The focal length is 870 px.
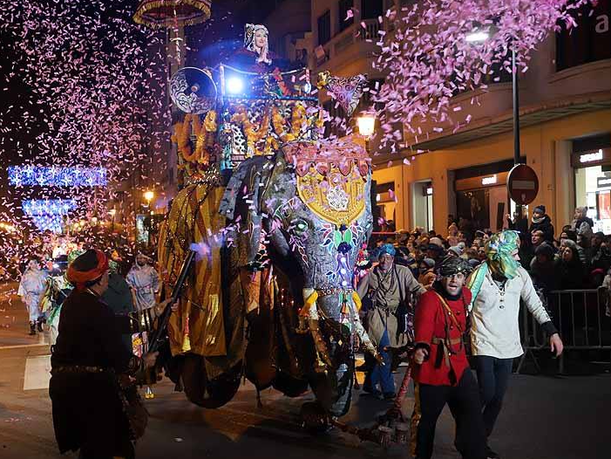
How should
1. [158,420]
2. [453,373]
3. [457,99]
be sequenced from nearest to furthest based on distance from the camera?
[453,373], [158,420], [457,99]

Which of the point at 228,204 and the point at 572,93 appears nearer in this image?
the point at 228,204

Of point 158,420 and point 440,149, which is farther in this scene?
point 440,149

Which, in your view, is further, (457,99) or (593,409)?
(457,99)

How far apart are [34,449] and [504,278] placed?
4.70 m

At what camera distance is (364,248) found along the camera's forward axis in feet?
26.8

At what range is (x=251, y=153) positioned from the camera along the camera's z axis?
29.3 feet

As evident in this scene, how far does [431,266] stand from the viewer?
13632 mm

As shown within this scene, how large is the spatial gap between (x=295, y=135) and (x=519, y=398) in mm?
4179

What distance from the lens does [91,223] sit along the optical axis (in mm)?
66795

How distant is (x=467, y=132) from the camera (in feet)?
75.2

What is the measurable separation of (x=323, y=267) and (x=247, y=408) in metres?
3.16

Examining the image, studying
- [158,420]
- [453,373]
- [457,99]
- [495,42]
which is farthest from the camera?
[457,99]

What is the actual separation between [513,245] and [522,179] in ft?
21.7

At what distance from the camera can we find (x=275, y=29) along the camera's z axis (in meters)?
38.9

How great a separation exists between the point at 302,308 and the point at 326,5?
1050 inches

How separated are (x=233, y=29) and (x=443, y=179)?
1059 inches

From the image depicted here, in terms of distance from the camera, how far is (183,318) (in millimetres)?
8700

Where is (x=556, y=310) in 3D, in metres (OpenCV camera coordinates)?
(3.71, 1.19, 13.03)

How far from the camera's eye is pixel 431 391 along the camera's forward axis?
711 centimetres

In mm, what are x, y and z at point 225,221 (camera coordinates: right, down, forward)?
(-775, -80, 8348)

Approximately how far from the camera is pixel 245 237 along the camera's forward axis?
8047 mm

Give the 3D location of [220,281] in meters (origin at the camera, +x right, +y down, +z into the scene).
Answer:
(-0.83, 0.51, 8.44)
